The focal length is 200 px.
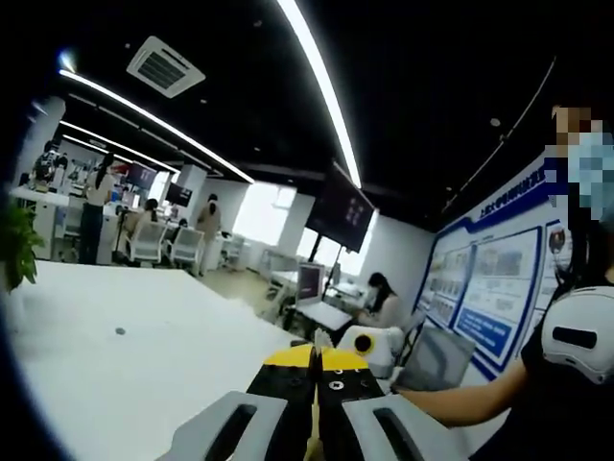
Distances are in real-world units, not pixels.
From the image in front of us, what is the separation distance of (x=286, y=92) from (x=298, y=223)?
3643 millimetres

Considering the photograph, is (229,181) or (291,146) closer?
(291,146)

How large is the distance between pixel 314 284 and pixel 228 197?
18.186 feet

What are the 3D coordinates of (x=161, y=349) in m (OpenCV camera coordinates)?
(-0.469, 0.294, 0.424)

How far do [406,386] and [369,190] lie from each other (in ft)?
11.173

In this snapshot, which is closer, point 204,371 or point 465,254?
point 204,371

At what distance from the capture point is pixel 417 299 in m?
3.972

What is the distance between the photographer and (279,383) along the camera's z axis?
6.6 centimetres

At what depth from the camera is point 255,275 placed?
498.6 cm

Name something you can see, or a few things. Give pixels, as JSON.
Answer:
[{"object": "large white table", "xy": [125, 365]}]

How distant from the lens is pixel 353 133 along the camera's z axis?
7.594 ft

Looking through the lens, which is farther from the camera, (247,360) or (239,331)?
(239,331)

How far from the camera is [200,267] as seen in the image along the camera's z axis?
353.4 cm

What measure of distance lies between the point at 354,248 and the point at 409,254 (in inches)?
142.50

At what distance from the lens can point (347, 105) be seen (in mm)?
1790

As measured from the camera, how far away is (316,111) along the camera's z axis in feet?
6.805

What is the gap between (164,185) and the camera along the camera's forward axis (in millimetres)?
4811

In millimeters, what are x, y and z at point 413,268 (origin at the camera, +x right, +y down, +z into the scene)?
(2217, 389, 4281)
